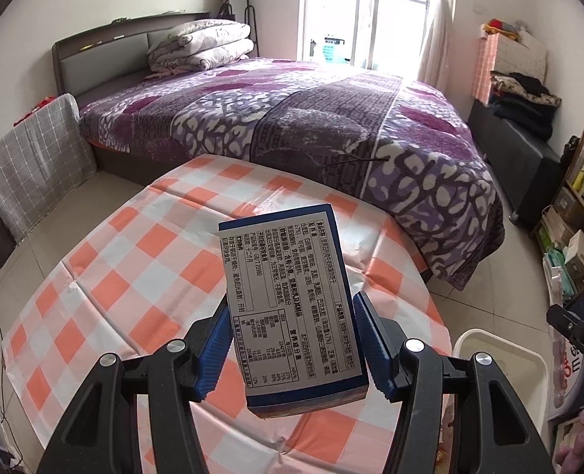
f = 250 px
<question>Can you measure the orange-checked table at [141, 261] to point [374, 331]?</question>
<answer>Close to 36cm.</answer>
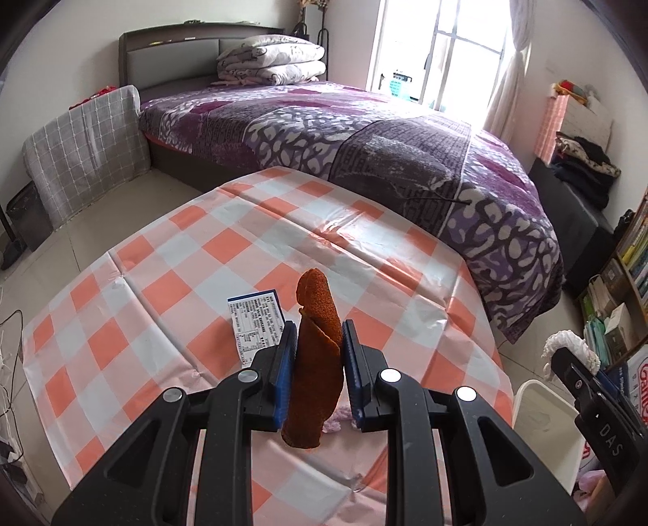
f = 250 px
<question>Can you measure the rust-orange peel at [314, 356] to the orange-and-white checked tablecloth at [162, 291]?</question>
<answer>Close to 27cm.</answer>
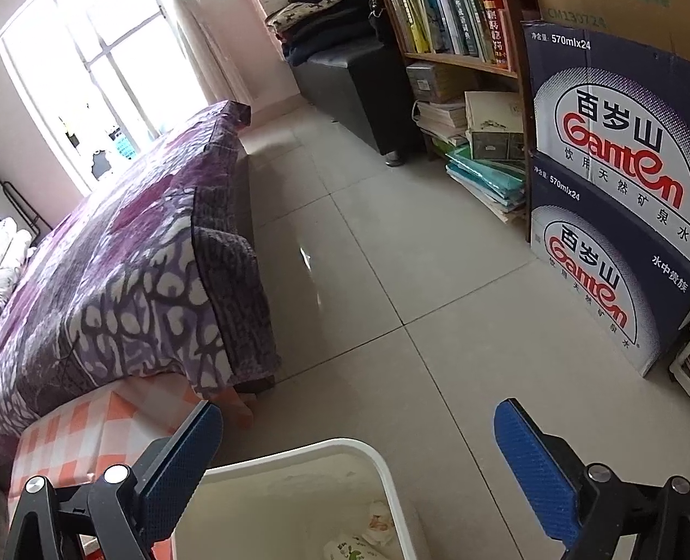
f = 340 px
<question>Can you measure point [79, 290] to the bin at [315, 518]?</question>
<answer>Close to 56cm.</answer>
